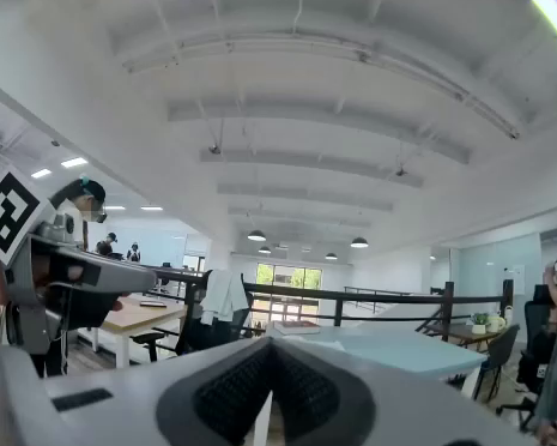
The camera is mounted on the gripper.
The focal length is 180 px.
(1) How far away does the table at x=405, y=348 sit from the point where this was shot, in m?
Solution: That's 0.74 meters.
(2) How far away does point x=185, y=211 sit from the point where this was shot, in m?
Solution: That's 4.17 meters.
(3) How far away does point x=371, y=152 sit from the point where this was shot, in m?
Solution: That's 3.52 meters.
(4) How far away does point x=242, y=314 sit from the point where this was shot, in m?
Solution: That's 1.17 meters.
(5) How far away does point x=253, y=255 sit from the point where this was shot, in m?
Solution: That's 6.29 meters.
